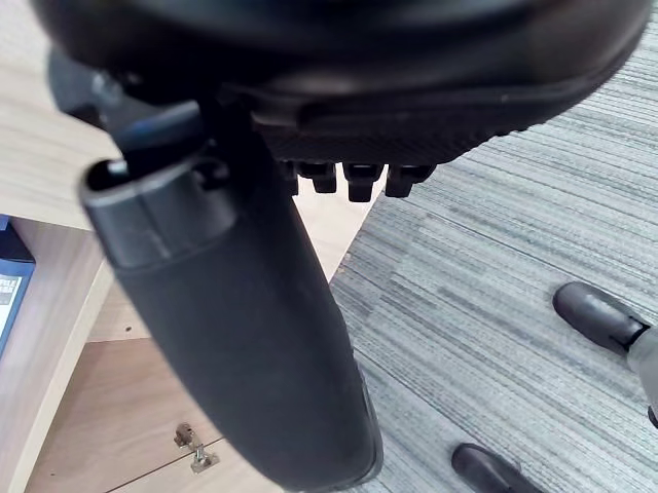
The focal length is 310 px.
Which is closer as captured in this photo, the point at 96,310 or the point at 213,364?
the point at 213,364

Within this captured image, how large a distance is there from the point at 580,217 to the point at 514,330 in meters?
0.213

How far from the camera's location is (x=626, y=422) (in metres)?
0.445

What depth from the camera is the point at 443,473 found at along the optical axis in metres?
0.542

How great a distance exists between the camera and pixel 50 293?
1.092 feet

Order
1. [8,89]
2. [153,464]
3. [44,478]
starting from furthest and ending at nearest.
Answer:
[153,464], [44,478], [8,89]

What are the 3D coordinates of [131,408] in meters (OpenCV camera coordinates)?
(-0.383, 0.299, 0.579)

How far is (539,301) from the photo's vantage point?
1.688 feet

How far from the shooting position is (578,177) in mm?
514

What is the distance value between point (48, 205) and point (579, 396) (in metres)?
0.688

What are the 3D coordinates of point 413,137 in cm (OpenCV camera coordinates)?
(1.6, -2.3, 6.3)

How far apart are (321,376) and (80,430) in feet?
2.167

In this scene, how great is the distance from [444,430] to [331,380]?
0.605m

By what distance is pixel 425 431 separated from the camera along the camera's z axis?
566 millimetres

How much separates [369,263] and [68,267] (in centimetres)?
48.8

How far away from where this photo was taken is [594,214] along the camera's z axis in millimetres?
497

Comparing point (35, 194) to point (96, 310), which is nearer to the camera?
point (35, 194)

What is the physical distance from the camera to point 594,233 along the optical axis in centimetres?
49.4

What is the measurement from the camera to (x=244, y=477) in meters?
0.612

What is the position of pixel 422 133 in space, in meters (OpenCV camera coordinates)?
(0.017, -0.023, 0.061)

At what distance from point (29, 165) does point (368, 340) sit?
56.7 cm

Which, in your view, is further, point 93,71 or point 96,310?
point 96,310

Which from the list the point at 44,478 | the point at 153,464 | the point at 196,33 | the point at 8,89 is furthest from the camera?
the point at 153,464
